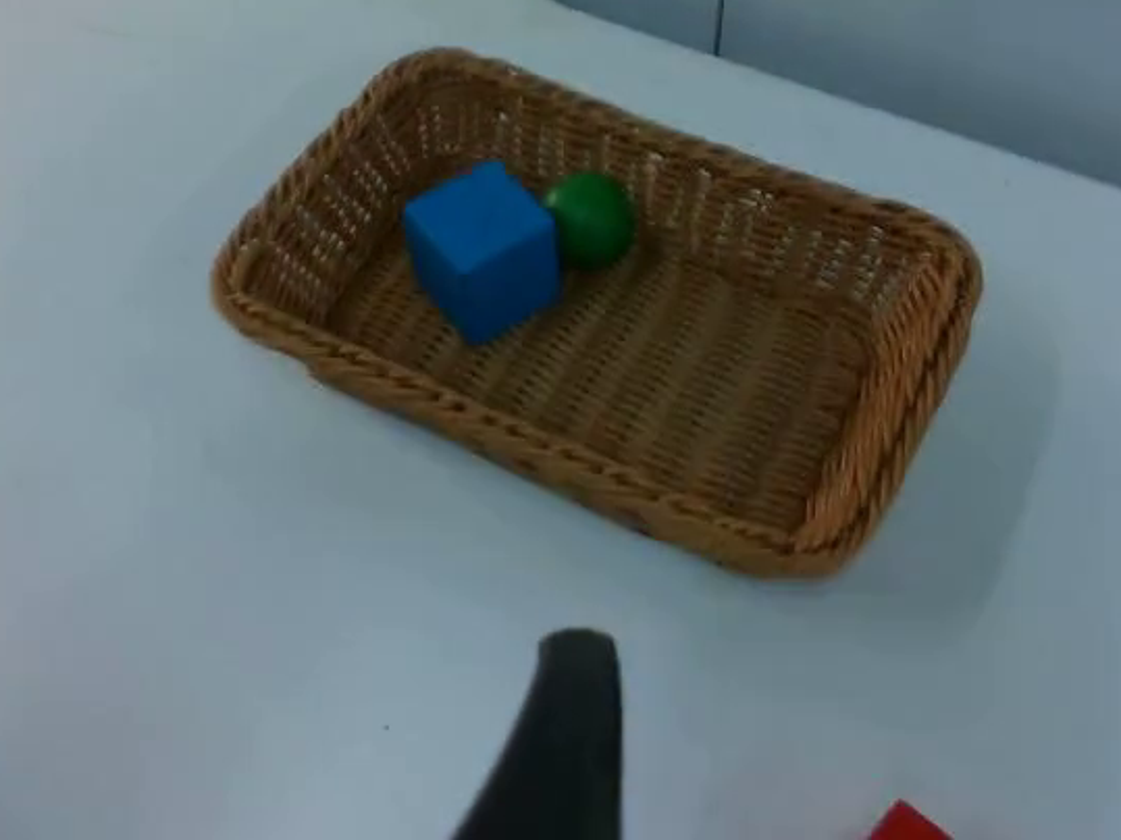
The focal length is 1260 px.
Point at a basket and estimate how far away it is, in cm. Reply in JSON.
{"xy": [560, 445], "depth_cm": 48.3}
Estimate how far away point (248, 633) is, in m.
0.517
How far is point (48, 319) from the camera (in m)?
0.615
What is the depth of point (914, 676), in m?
0.495
